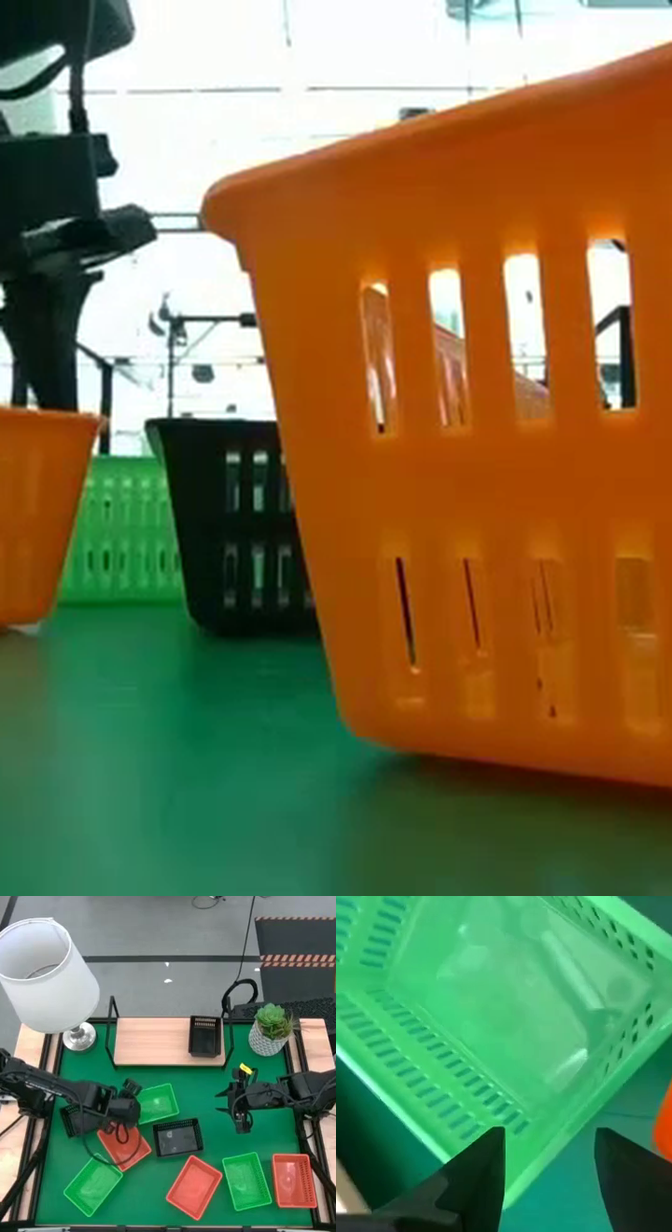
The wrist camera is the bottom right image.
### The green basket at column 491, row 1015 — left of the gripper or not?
Yes.

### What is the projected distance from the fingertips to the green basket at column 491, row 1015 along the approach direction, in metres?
0.088 m.

